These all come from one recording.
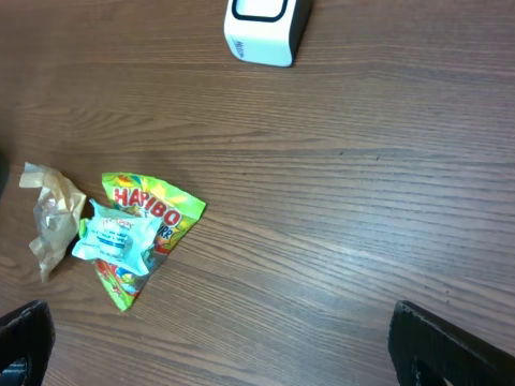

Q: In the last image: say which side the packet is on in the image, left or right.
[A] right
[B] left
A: B
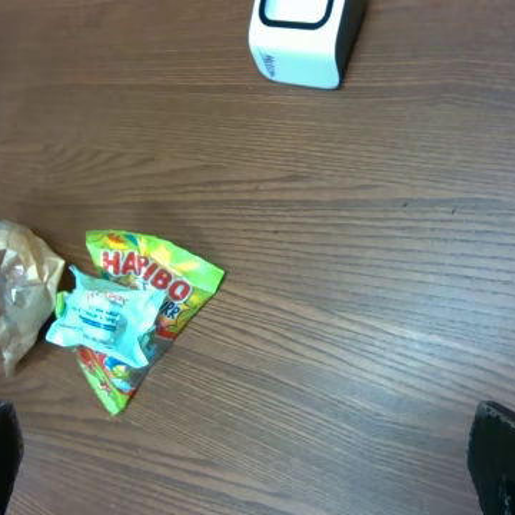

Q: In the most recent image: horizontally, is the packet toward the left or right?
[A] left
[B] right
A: A
